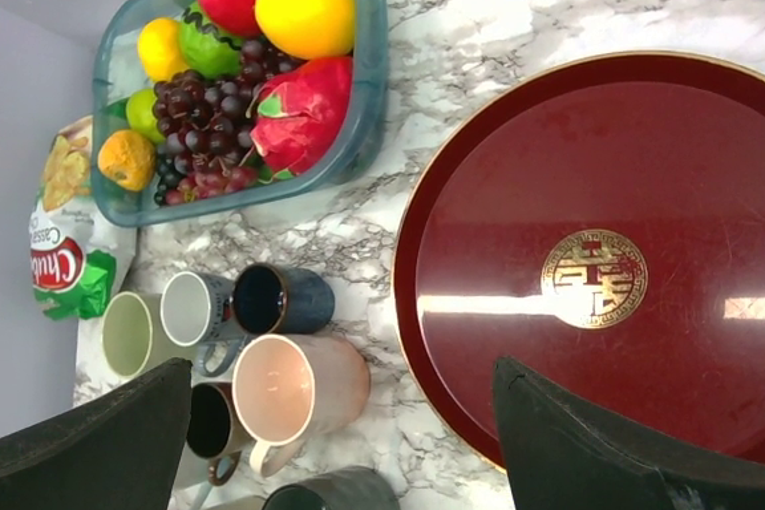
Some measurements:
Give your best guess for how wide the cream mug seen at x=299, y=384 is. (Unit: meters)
That'd be about 0.112 m.
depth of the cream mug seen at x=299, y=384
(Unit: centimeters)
It's about 47.6 cm away.
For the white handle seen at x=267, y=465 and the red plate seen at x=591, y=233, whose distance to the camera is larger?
My answer is the white handle.
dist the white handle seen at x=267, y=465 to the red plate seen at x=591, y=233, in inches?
Roughly 12.3 in in a straight line.
